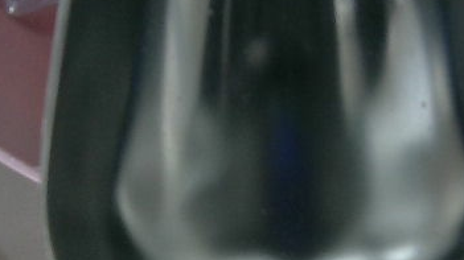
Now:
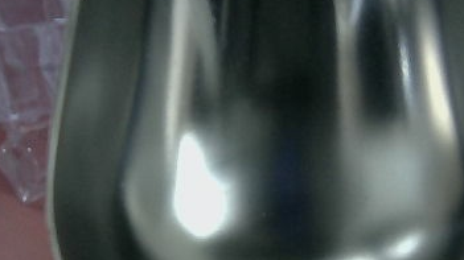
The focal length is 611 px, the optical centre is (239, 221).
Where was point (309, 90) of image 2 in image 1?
moved
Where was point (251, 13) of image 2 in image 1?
moved
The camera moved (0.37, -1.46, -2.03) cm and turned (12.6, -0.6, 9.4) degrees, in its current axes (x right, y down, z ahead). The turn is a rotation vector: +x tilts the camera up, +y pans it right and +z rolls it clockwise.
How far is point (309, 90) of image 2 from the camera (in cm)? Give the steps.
Same point in image 1: it moved, so can't triangulate
Estimated depth ≈ 13.1 cm
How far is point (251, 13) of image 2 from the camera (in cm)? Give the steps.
Same point in image 1: it moved, so can't triangulate
Estimated depth ≈ 13.2 cm
